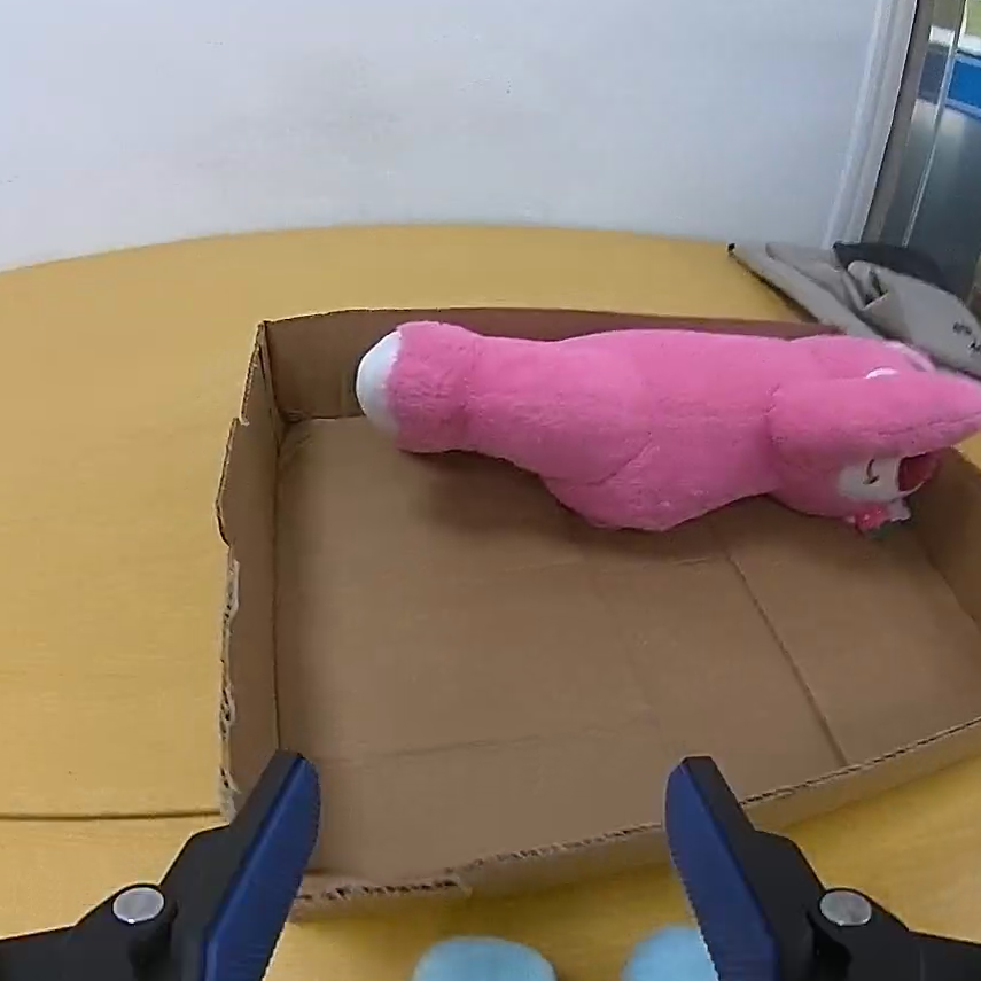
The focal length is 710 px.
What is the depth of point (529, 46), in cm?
67.9
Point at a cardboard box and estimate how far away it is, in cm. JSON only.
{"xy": [602, 658], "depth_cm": 35.7}
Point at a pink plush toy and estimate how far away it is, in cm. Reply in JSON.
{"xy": [660, 440], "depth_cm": 35.5}
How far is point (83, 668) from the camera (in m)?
0.33
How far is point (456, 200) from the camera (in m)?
0.82
